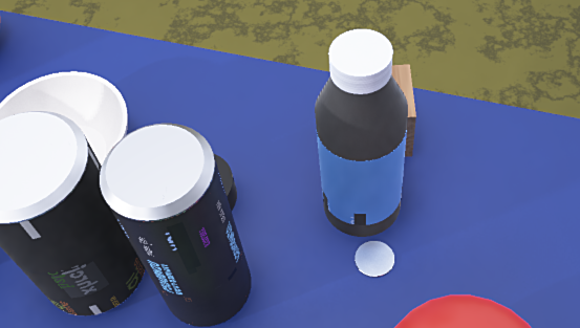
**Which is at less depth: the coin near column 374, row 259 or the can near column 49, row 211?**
can

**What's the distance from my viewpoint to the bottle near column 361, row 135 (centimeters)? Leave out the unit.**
35.5

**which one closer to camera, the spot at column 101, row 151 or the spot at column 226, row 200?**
spot at column 226, row 200

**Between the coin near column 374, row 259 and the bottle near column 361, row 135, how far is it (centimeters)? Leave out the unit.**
10.3

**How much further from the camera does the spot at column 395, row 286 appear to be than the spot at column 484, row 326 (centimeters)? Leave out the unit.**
9.4

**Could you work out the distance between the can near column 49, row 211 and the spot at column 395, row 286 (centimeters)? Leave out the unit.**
20.2

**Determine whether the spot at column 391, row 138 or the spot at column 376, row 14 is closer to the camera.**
spot at column 391, row 138

